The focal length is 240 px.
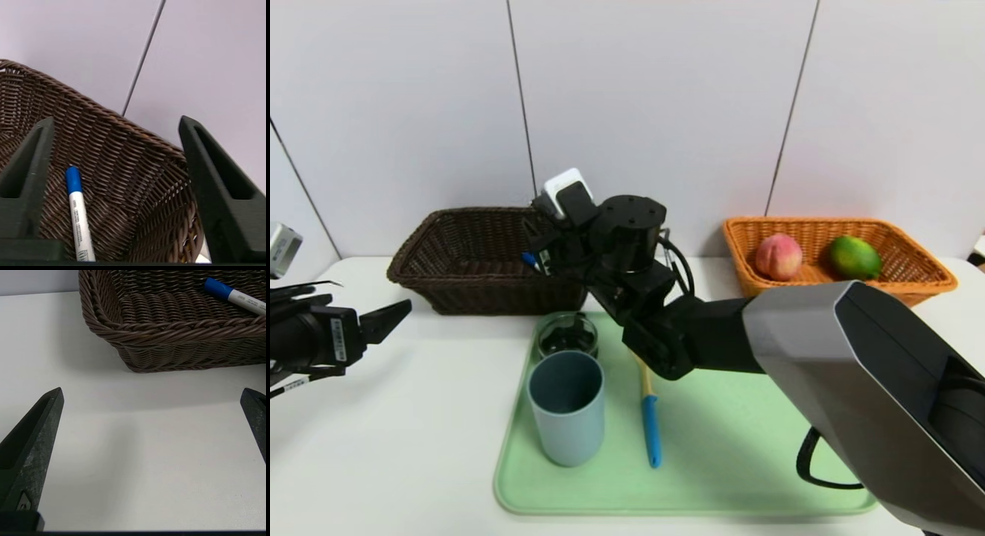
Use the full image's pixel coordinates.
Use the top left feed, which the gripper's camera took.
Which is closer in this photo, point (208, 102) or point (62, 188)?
point (208, 102)

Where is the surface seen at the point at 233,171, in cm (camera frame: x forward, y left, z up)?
(10.5, -4.0, -1.6)

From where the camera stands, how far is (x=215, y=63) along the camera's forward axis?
231 millimetres

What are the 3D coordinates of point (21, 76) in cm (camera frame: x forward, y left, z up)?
(33.2, 16.3, 8.2)

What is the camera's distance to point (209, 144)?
0.119m

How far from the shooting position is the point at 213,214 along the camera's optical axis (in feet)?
0.317

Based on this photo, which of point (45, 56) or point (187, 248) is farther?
point (45, 56)

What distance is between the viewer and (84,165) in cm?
32.7

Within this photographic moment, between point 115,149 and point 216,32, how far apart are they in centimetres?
16.0

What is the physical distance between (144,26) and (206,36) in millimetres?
61

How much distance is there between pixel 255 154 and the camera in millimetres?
243

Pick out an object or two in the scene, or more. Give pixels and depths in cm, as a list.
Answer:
- marker [78,218]: 27.2 cm

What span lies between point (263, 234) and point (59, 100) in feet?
0.929

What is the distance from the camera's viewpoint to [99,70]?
29.0cm

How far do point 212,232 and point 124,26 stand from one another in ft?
0.736

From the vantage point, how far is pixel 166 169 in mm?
269

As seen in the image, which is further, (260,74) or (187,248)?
(260,74)

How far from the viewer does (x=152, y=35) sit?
0.248m
